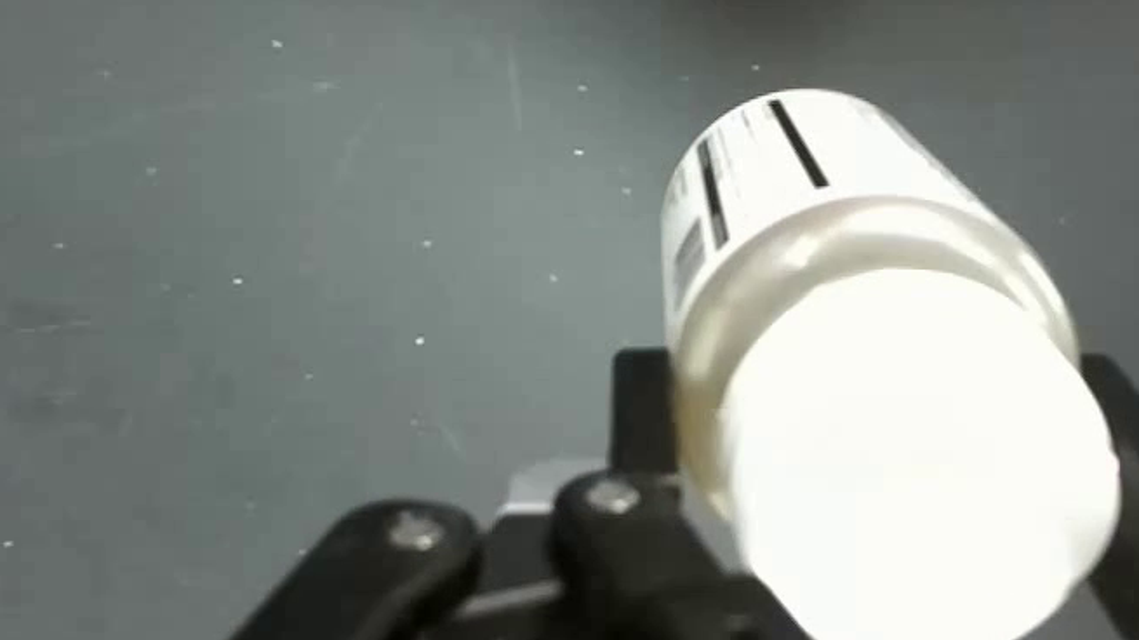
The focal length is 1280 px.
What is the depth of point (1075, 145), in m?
0.366
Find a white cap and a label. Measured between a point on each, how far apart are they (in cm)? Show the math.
White cap: at (922, 468), depth ≈ 13.5 cm
Label: at (807, 150), depth ≈ 18.2 cm
Gap across the image ≈ 3.9 cm
Depth gap = 18.2 - 13.5 = 4.7 cm
Straight-line distance = √(gap across the image² + depth gap²) = √(3.9² + 4.7²) = 6.1 cm
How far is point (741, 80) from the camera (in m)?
0.361
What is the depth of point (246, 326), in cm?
38.4
